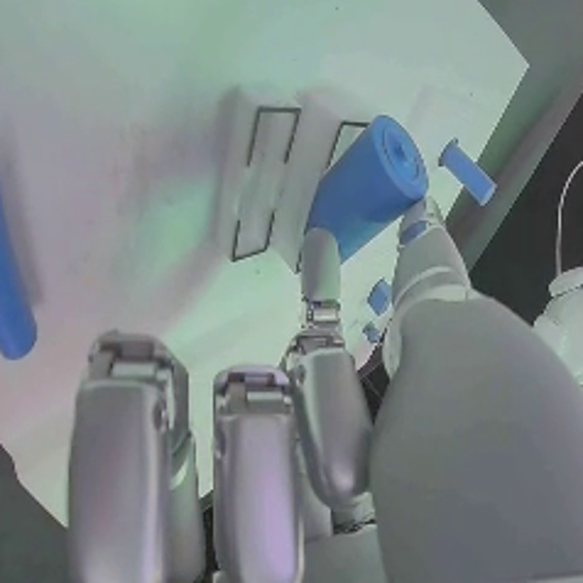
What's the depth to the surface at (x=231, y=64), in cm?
10.2 centimetres
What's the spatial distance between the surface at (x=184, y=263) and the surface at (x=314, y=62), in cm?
8.3 centimetres
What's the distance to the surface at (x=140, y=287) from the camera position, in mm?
132 millimetres
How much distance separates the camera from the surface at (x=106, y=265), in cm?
11.5 centimetres
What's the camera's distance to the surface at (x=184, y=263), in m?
0.142 metres
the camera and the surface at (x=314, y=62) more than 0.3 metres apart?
No
